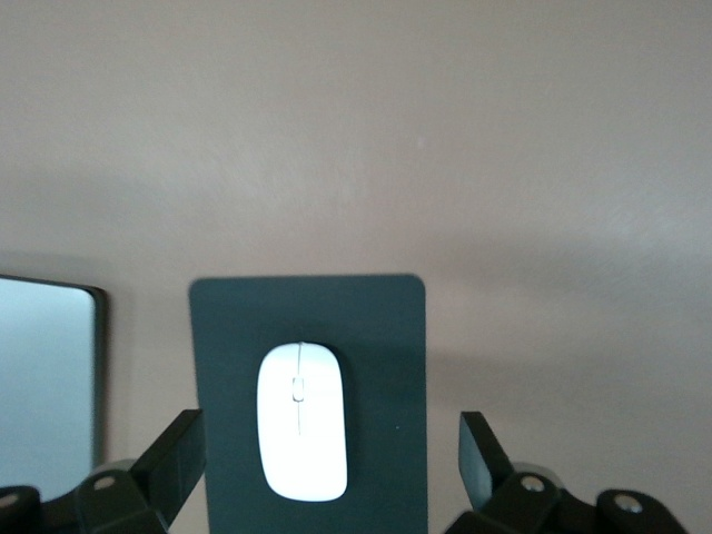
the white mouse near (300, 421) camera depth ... 11.0 inches.
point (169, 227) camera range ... 11.6 inches.
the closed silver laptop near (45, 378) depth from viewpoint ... 12.1 inches.
